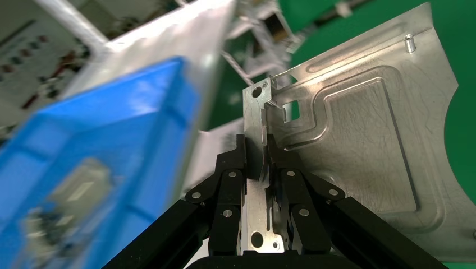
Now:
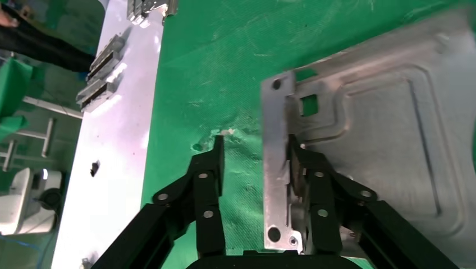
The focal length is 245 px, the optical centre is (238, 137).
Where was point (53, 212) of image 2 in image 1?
out of view
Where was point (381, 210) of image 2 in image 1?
on the gripper
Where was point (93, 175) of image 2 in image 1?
out of view
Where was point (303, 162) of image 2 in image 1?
on the gripper
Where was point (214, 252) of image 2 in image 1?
on the gripper
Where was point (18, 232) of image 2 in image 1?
out of view
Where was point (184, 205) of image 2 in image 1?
on the gripper
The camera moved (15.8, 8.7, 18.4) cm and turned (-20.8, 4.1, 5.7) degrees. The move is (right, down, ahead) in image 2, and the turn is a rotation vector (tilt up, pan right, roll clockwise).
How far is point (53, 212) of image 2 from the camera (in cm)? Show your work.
Match in image 1: out of view, so can't triangulate
Depth by eye ≈ 209.3 cm
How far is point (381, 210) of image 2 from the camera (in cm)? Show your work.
Match in image 1: it moves with the camera, so can't triangulate
Depth by eye ≈ 9.4 cm
